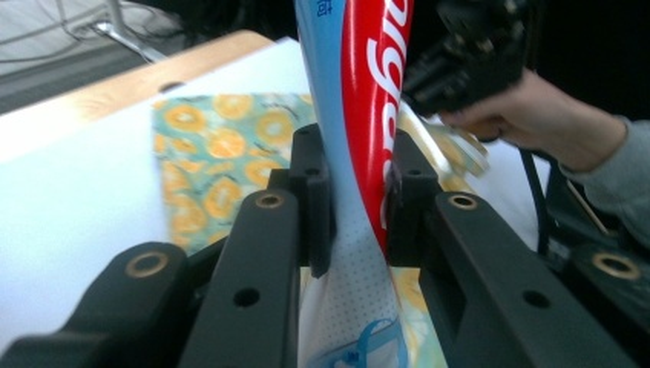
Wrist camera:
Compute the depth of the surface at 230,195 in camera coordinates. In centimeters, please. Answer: About 32.6cm.
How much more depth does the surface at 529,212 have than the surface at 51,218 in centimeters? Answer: 14.4cm.
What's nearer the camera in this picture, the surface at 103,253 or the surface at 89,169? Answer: The surface at 103,253, I think.
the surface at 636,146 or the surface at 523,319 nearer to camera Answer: Should be the surface at 523,319.
